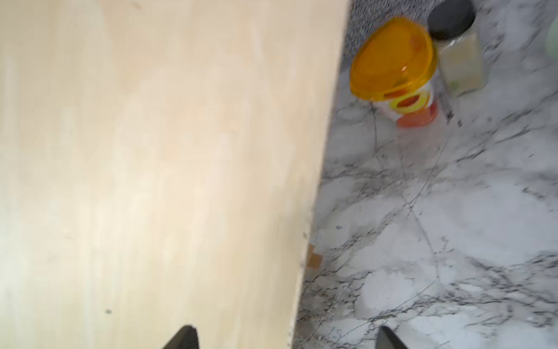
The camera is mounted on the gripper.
- Check: the black lid at 452,18 nearer than 21 cm to camera?
- No
- In this picture, how far from the camera is the orange lid at 393,61 (centimeters)?
- About 31 cm
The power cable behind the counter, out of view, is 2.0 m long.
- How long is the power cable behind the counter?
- 2.0 m
- Identify the one closer to the camera: point 543,260 or point 149,295.
- Point 149,295
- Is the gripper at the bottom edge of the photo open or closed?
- The gripper is open, with its two fingertips spread apart.
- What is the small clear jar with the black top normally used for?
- It is normally used for storing seasoning or spices.
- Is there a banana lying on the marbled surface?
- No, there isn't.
- camera to point 388,69 distance pls
In centimeters, please.
- About 31 cm
